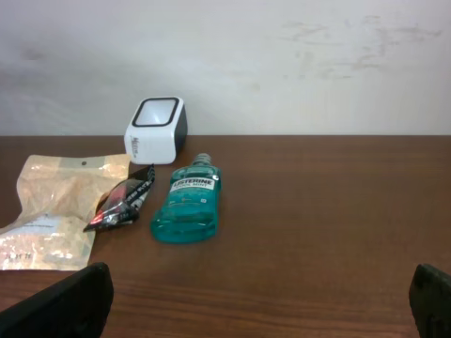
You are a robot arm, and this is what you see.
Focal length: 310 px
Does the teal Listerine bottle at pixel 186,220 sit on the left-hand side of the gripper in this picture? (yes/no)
yes
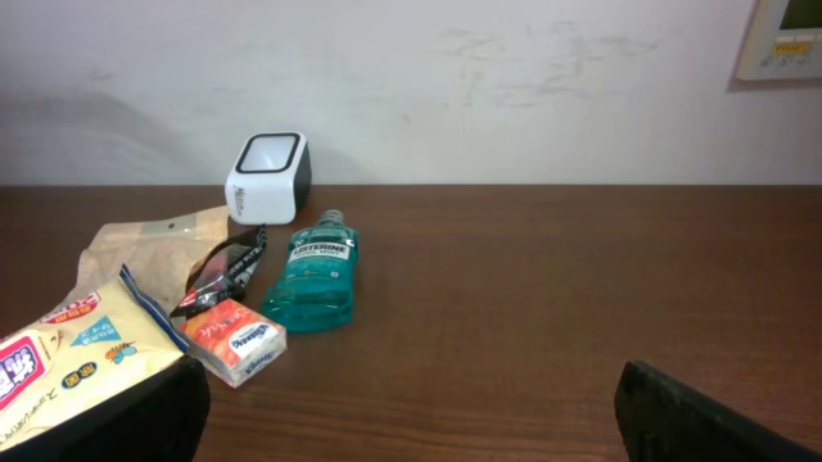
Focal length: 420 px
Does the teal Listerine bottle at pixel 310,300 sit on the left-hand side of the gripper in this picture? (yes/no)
yes
